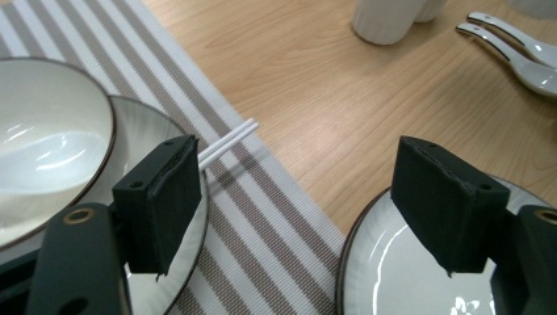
For this image, is the camera closer to the striped mat at pixel (263, 222) or not, when compared with pixel (156, 88)? Format: JSON
Answer: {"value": true}
Compute the depth of pixel (121, 20) in camera coordinates. Answer in m. Format: JSON
Answer: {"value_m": 0.283}
I need to know which is nearer the camera, pixel (371, 236) or pixel (310, 91). Format: JSON
Answer: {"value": "pixel (371, 236)"}
